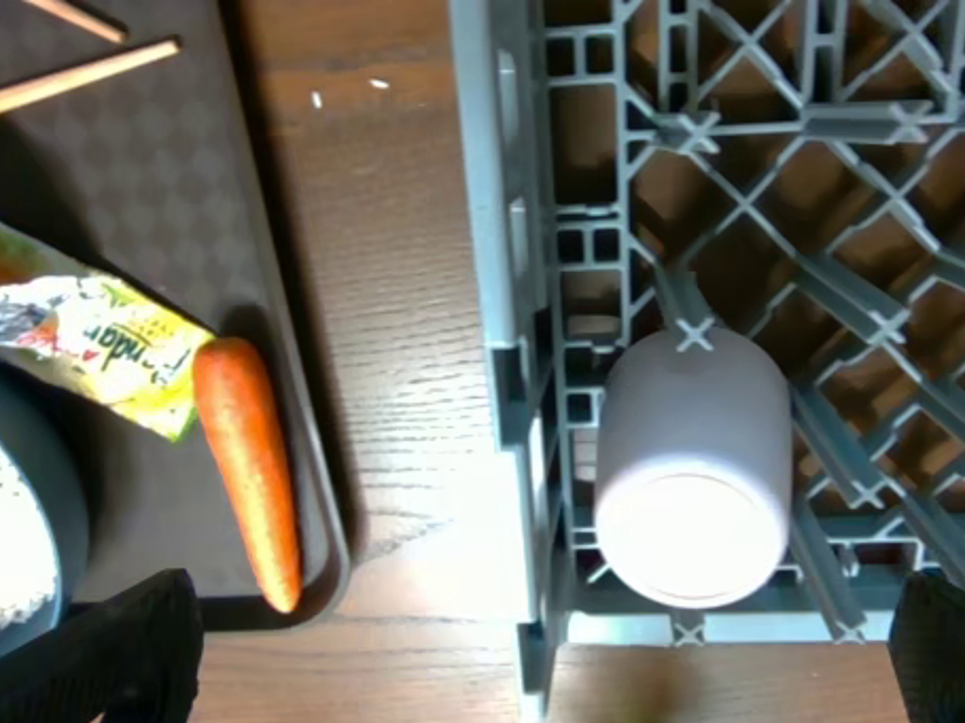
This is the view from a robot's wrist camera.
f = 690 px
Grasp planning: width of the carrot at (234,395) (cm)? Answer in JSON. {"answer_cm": 2.7}
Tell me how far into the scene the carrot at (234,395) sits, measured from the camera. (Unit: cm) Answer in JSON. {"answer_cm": 28.3}
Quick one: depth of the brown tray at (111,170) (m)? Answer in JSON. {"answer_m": 0.277}
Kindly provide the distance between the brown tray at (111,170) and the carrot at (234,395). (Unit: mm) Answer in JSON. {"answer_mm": 104}
